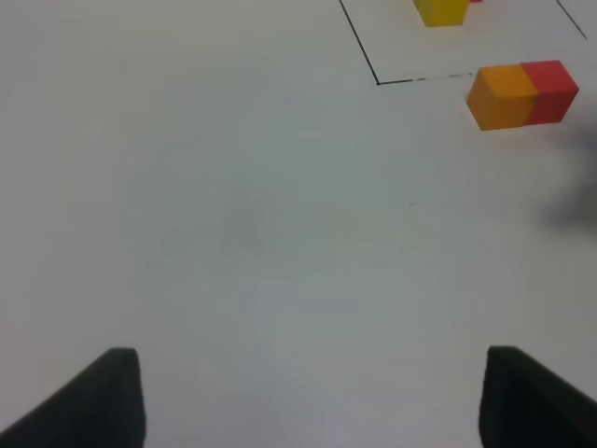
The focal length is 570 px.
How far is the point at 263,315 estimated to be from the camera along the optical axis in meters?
0.39

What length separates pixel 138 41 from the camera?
0.56 metres

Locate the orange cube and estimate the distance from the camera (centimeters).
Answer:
(504, 96), 47.9 centimeters

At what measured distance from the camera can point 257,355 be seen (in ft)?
1.23

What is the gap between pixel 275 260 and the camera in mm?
417

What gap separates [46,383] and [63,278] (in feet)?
0.25

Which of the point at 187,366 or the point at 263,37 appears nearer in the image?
the point at 187,366

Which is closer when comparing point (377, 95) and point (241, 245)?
point (241, 245)

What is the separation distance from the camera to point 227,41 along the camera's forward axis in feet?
1.85

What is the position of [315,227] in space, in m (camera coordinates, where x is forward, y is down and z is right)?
(0.437, 0.005, 0.014)

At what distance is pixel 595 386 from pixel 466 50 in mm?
344

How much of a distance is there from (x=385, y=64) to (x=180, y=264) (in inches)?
11.38

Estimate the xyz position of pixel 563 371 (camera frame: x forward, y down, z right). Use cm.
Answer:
(37.6, 9.8, 17.4)

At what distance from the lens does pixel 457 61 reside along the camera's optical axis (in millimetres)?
563

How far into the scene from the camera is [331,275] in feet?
1.35

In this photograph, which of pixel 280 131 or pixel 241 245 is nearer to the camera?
pixel 241 245

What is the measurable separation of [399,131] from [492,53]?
0.500ft

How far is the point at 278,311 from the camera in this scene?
39.3cm
